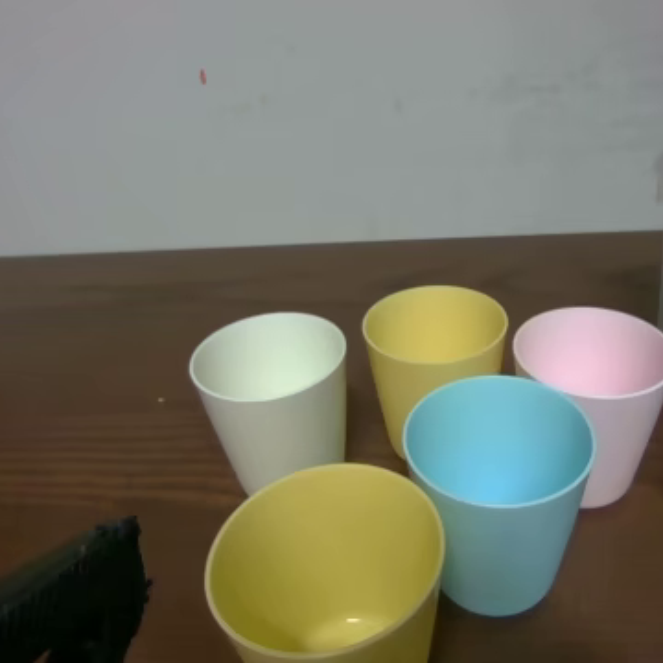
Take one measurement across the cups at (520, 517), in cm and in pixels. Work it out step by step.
True span ≈ 9.9 cm
Opposite edges: (479, 376), (543, 597)
Apparent span = sqrt((543 - 479)^2 + (597 - 376)^2) = 230 px
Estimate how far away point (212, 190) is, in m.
0.568
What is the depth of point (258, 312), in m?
0.488
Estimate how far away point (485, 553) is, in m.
0.225
